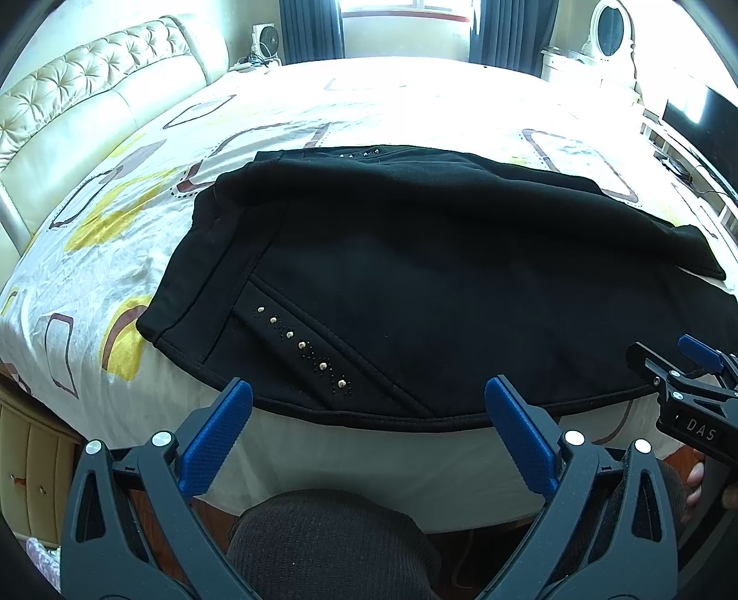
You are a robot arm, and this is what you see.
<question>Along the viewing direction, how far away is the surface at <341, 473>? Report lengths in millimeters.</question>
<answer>About 142 millimeters.</answer>
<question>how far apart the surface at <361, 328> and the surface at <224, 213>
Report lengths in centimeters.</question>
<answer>About 19 centimeters.</answer>
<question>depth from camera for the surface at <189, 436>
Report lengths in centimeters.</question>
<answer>About 7 centimeters.</answer>
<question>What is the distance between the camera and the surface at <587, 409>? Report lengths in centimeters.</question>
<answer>About 14 centimeters.</answer>
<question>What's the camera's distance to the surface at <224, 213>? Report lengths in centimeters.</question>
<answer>About 25 centimeters.</answer>
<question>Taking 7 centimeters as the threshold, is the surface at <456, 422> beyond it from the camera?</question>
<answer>Yes.</answer>
